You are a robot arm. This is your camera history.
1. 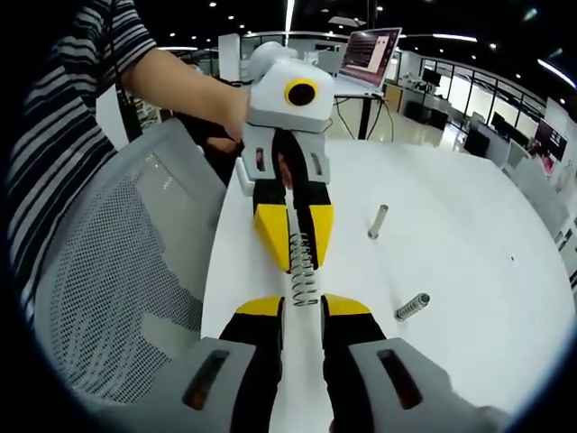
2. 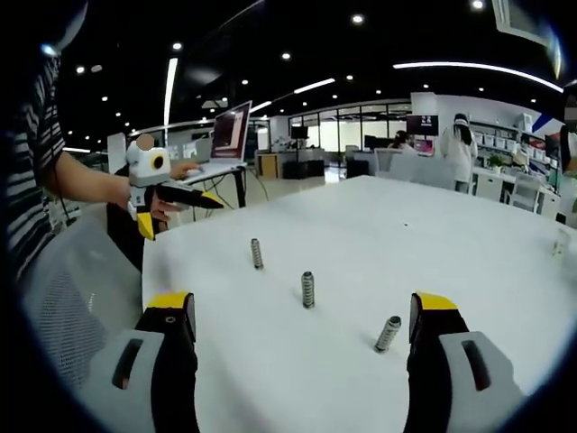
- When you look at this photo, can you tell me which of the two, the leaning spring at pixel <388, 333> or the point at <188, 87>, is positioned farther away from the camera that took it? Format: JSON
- {"value": "point at <188, 87>"}
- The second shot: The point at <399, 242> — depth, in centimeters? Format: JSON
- {"value_cm": 37.4}
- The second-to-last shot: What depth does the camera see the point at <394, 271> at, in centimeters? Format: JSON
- {"value_cm": 22.1}
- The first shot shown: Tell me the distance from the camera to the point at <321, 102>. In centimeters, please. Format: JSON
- {"value_cm": 14.2}
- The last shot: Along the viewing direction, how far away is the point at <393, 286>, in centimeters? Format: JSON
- {"value_cm": 25.2}
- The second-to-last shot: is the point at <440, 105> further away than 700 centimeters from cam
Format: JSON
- {"value": false}
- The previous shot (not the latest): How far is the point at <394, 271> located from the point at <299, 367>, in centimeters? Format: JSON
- {"value_cm": 16.7}
